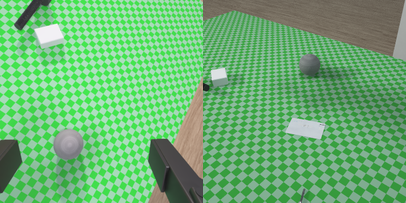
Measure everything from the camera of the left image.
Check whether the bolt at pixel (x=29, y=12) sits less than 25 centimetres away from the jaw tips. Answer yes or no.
no

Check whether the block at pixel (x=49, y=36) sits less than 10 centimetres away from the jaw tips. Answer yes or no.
no

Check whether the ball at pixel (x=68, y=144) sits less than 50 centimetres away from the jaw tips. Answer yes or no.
yes

